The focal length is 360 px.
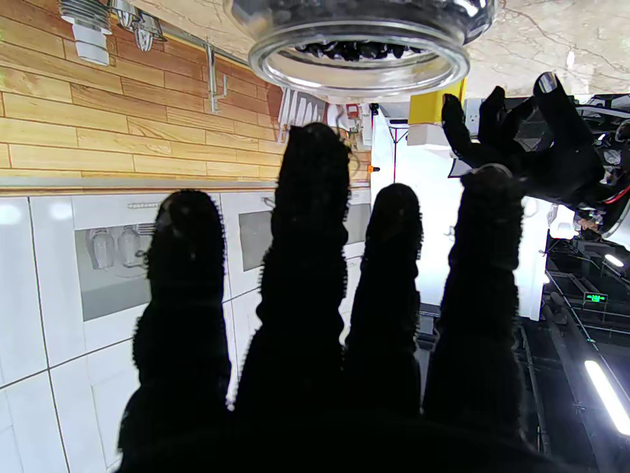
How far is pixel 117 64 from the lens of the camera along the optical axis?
53.4 centimetres

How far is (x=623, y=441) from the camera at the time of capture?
2.316 meters

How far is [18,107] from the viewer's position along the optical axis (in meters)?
0.436

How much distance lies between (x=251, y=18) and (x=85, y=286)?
19.03 inches

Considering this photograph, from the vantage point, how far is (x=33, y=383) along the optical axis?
0.455 meters

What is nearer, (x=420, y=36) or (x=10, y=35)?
(x=420, y=36)

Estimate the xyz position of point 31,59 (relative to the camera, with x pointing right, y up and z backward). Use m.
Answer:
(-0.335, 0.210, -0.445)

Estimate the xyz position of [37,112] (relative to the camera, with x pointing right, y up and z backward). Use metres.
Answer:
(-0.332, 0.148, -0.451)

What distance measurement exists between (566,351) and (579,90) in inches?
150.37

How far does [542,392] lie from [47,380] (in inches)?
142.92

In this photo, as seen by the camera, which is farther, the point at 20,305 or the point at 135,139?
the point at 135,139

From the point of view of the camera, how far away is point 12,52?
430mm

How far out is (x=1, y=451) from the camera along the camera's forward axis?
42.8cm

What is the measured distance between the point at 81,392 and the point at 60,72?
1.363 ft

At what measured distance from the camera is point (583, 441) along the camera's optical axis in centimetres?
242.0

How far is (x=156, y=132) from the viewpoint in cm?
59.2

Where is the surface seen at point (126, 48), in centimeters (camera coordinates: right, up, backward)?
(-27.5, 27.5, -54.4)

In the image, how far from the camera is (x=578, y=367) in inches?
124.60

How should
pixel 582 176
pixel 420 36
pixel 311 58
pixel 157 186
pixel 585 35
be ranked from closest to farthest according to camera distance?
1. pixel 420 36
2. pixel 311 58
3. pixel 582 176
4. pixel 585 35
5. pixel 157 186

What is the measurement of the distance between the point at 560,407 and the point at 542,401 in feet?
0.468

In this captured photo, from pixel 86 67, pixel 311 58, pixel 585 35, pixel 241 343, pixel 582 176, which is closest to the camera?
pixel 311 58

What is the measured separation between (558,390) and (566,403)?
17.0 centimetres

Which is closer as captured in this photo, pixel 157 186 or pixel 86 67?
pixel 86 67
